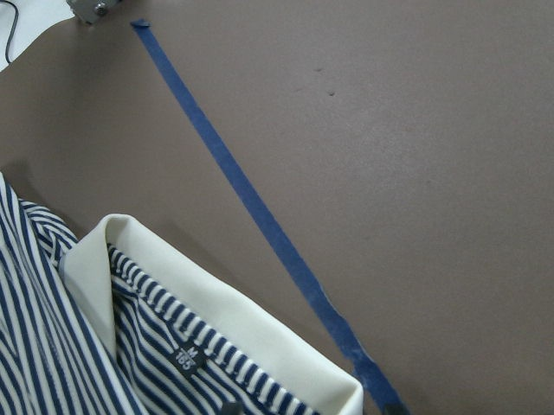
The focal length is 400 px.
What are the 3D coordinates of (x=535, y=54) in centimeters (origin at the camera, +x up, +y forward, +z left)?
(8.1, 21.2, -13.7)

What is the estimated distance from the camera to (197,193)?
0.237m

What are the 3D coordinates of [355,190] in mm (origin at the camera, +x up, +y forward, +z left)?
(8, 211, -41)

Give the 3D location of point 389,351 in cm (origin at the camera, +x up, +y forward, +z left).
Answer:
(-6.4, 17.7, -4.9)

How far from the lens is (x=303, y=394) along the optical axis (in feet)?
0.546

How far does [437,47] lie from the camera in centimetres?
23.1

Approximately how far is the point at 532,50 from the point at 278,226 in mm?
166

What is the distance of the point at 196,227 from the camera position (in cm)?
22.9

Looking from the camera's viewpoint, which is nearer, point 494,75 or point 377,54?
point 494,75

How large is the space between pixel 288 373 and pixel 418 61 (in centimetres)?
18.3

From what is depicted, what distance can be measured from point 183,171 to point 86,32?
17.4 centimetres

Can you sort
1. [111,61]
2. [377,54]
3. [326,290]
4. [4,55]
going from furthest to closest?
[4,55] > [111,61] > [377,54] > [326,290]

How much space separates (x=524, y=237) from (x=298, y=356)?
0.375 feet

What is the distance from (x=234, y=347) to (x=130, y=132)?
0.543 feet

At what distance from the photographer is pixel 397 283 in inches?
7.38

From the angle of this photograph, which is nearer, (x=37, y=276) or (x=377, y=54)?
(x=37, y=276)

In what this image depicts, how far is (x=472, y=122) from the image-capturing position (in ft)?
0.682

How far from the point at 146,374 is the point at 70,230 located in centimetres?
11.5

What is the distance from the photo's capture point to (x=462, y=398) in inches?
6.41

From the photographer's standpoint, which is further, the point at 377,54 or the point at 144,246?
the point at 377,54

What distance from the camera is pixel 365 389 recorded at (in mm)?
174

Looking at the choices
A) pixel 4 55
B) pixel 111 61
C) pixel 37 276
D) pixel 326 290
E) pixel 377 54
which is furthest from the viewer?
pixel 4 55

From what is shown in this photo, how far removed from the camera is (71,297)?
0.206 metres
